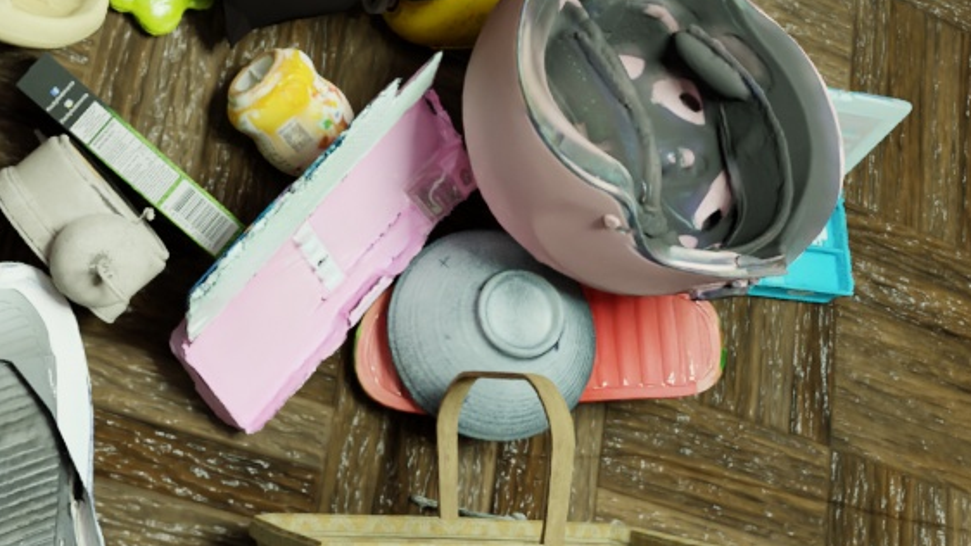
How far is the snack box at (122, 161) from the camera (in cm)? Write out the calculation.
Edges: (28, 67), (230, 243)
Real size ≈ 15.5 cm
Apparent size = √((230 - 28)² + (243 - 67)²) = 268 px
Focal length ≈ 1590 px
Depth = focal length × real size / apparent size = 1590 × 15.5 / 268 = 92.0 cm
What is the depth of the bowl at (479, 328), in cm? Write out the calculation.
Edges: (493, 229), (493, 441)
Real size ≈ 12.9 cm
Apparent size = 441 - 229 = 212 px
Depth = focal length × real size / apparent size = 1590 × 12.9 / 212 = 96.8 cm
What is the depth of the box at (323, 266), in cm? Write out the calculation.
Edges: (451, 119), (195, 389)
Real size ≈ 21.8 cm
Apparent size = √((451 - 195)² + (389 - 119)²) = 372 px
Depth = focal length × real size / apparent size = 1590 × 21.8 / 372 = 93.2 cm
